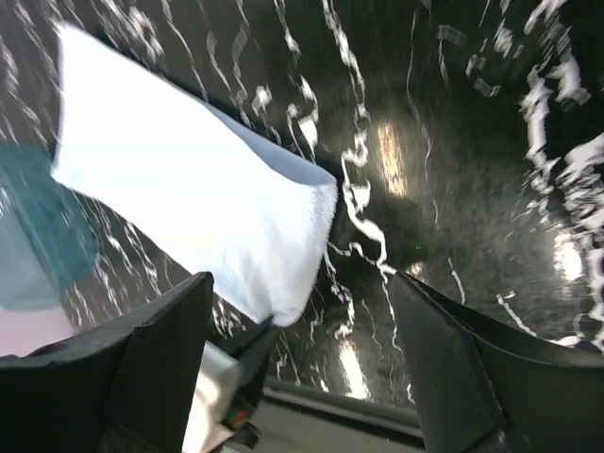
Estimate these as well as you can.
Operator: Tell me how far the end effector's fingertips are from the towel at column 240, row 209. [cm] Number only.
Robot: 19.8
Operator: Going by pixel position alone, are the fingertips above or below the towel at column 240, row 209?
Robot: below
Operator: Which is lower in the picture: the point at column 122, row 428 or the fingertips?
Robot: the point at column 122, row 428
